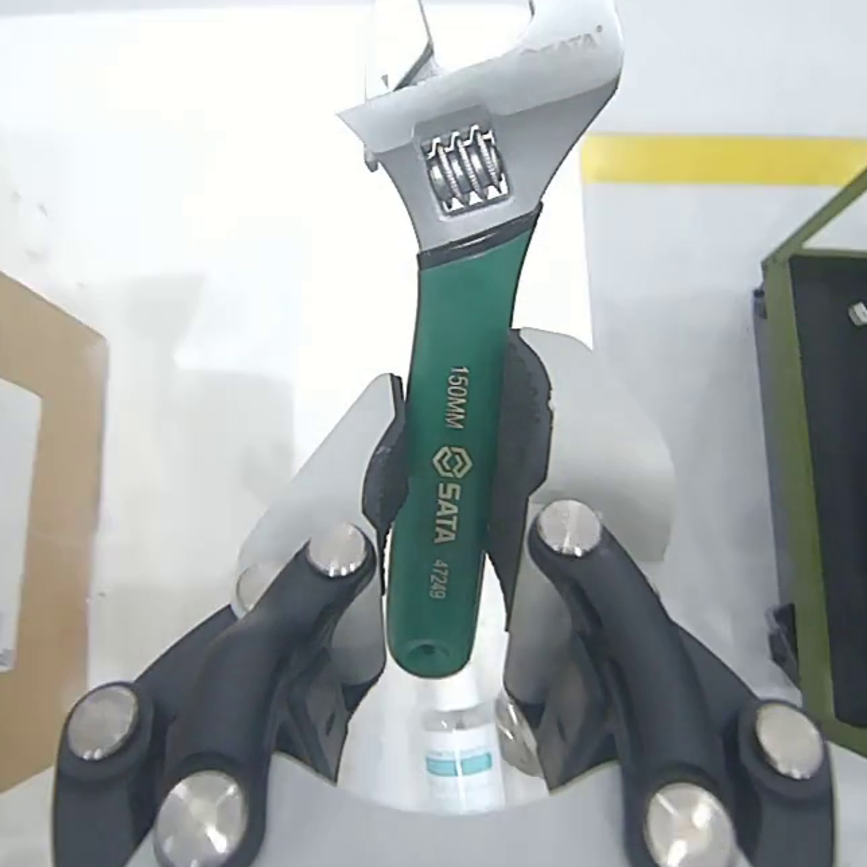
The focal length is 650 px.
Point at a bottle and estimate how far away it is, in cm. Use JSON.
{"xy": [458, 729], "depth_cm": 34.8}
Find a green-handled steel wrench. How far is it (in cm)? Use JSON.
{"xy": [469, 146], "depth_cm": 10.7}
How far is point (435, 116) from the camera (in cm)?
10.6
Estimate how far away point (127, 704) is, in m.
0.074
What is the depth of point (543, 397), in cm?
10.4
